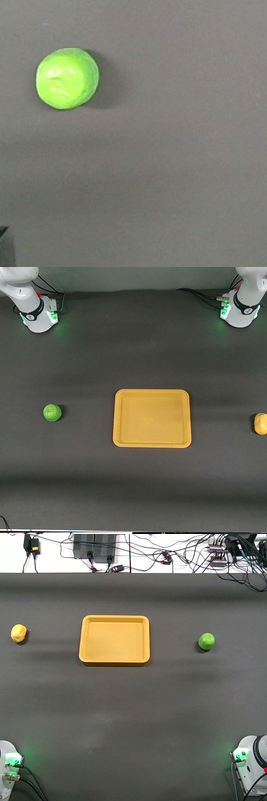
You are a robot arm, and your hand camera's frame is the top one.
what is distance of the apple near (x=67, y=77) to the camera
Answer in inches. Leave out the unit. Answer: 21.0
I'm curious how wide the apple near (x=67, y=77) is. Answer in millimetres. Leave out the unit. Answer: 77
